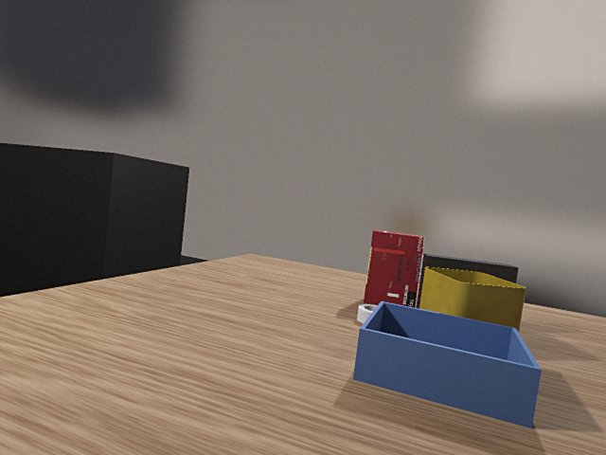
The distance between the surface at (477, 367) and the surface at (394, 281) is 13 inches.
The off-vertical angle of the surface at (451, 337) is 0°.
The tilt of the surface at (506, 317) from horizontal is 90°.
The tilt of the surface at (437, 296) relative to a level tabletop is 90°.
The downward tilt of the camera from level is 4°.
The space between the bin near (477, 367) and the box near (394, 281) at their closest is 7 inches.
